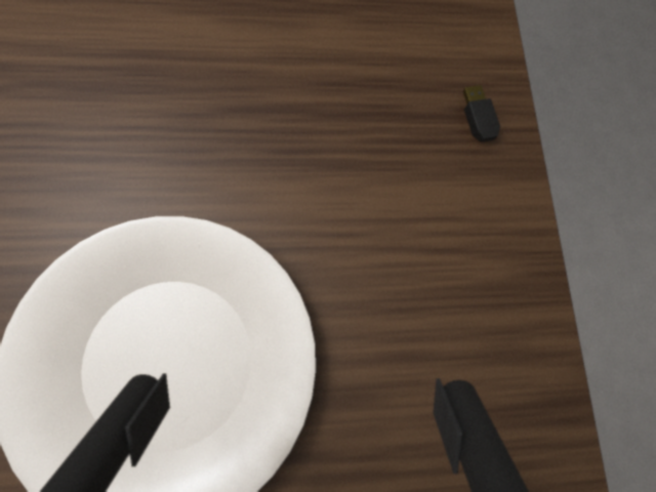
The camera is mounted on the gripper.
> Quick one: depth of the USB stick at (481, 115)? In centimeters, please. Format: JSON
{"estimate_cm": 27.3}
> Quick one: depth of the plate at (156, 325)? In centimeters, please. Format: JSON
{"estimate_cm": 22.7}
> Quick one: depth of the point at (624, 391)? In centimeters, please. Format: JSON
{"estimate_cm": 117.3}
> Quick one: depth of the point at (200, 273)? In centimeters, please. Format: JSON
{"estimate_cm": 23.3}
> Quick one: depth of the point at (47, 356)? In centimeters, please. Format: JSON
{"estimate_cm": 21.2}
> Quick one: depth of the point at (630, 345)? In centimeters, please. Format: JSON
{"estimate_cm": 120.7}
